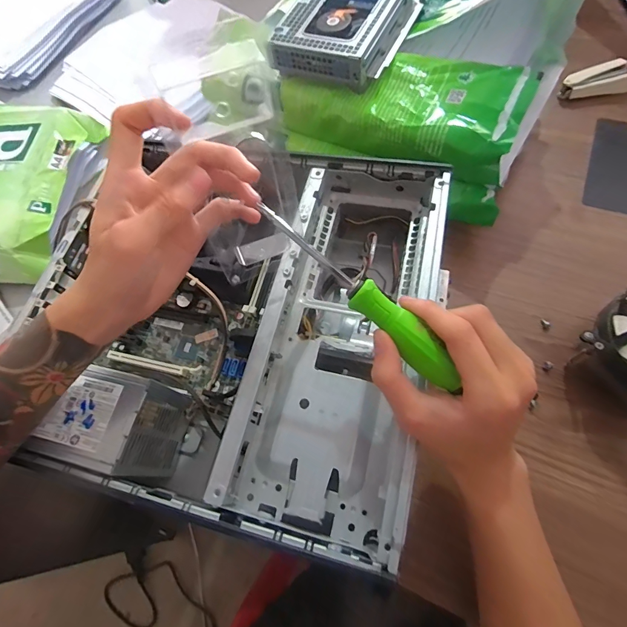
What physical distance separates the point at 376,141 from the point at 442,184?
0.098 m

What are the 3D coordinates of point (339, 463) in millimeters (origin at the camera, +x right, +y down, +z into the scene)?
(20, 112, 288)

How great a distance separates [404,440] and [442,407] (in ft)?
0.157

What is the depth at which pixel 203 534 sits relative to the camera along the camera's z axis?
1.061 metres

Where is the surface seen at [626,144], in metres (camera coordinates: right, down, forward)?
(0.415, -0.224, 0.499)

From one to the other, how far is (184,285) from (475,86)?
1.217ft

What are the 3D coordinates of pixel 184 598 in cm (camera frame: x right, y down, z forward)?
(-34.1, 75.0, 102.2)

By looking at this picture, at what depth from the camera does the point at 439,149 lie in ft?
1.235

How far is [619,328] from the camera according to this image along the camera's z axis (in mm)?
314

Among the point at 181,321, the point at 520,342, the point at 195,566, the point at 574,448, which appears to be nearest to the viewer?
the point at 574,448

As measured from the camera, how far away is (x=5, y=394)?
0.254 m

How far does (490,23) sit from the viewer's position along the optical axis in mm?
407

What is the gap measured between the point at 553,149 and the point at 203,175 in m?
0.469

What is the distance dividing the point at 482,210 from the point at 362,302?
23.6 cm

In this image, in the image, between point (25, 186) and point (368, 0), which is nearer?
point (368, 0)

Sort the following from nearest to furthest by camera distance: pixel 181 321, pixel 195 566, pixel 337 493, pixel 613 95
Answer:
pixel 337 493 < pixel 181 321 < pixel 613 95 < pixel 195 566

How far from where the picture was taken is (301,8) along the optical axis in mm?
409

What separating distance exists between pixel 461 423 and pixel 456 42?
0.419 metres

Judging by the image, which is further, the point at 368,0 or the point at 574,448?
the point at 368,0

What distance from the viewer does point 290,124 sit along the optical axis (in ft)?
1.450

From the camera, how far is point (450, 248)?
0.455m

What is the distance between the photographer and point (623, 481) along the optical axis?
32.9 centimetres

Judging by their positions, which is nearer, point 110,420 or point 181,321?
point 110,420
